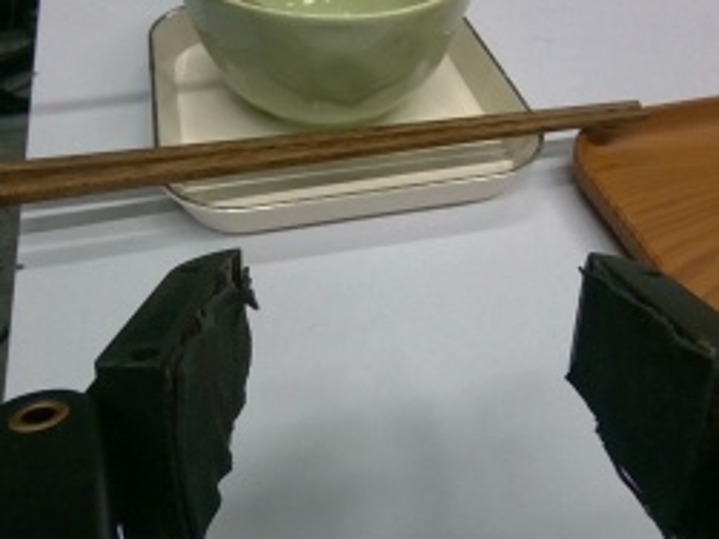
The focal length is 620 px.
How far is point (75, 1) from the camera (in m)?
0.335
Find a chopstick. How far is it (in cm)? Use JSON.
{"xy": [87, 173], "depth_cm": 21.2}
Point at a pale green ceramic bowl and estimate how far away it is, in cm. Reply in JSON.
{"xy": [322, 55], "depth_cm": 21.4}
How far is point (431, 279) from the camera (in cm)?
21.8
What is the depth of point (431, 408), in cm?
18.6
